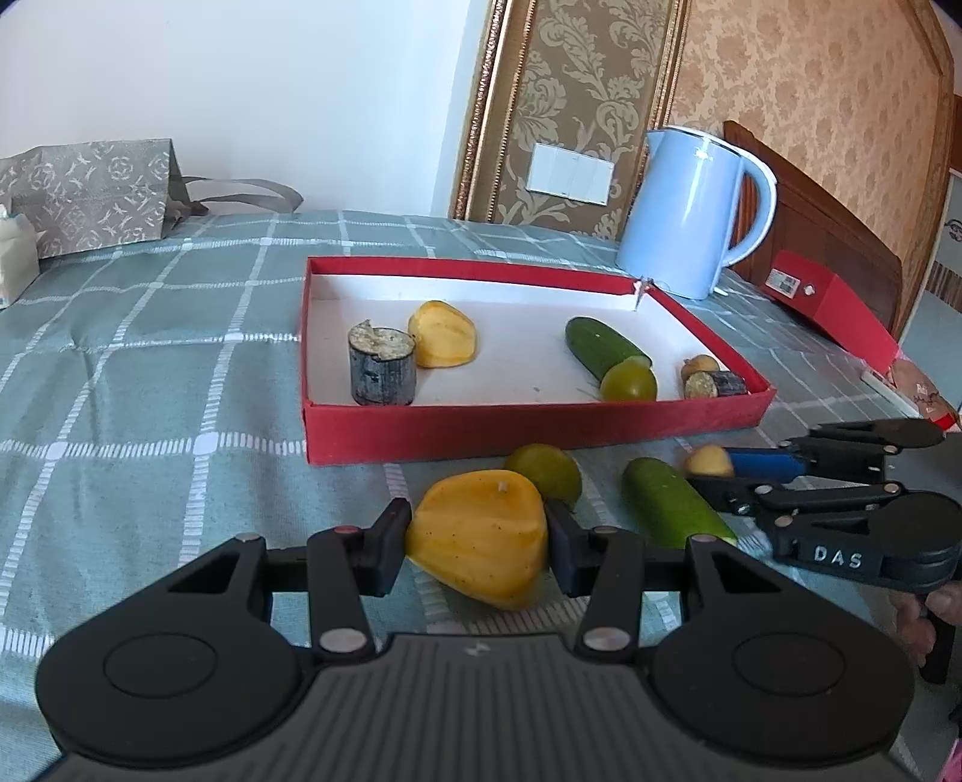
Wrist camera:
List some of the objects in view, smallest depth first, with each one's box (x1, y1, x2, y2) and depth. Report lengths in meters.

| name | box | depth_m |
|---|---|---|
| green cucumber | [622, 457, 737, 549] | 0.174 |
| dark cylindrical piece | [348, 321, 416, 405] | 0.213 |
| red box | [301, 257, 775, 465] | 0.269 |
| dark cylindrical piece | [684, 371, 748, 399] | 0.276 |
| green cucumber | [565, 316, 651, 382] | 0.295 |
| light blue pitcher | [617, 126, 776, 300] | 0.530 |
| red box | [759, 250, 899, 375] | 0.608 |

